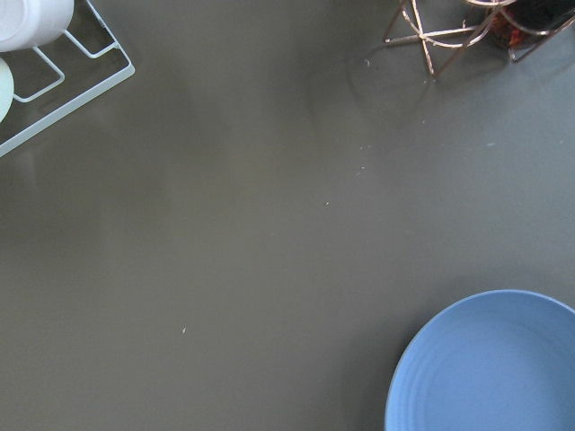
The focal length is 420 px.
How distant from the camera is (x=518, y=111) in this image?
422 millimetres

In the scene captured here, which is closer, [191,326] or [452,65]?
[191,326]

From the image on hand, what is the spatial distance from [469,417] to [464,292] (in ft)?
0.36

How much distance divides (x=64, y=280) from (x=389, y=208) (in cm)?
30.3

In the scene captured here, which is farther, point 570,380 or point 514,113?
point 514,113

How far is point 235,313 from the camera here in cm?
37.6

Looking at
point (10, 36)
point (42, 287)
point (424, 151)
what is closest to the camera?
point (10, 36)

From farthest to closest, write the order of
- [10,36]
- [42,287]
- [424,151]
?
1. [424,151]
2. [42,287]
3. [10,36]

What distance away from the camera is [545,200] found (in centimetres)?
41.2

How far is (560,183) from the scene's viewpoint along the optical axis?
0.41 metres

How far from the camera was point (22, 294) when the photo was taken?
1.200 ft

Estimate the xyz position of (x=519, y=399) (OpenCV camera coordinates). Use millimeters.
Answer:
(210, 164, 377)

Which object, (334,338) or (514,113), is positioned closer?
(334,338)

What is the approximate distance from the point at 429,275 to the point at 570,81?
0.836ft

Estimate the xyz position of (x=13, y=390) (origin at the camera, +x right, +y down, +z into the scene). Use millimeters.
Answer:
(-234, 147, 354)

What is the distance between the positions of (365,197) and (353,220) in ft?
0.08

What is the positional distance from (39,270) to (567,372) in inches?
18.90

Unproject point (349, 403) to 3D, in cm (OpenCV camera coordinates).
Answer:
(5.5, 16.6, 37.4)

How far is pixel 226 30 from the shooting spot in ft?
1.35

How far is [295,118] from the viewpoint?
0.41 meters

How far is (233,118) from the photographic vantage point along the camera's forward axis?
0.40 meters

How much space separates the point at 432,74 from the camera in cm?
42.1

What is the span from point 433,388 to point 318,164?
22.9cm
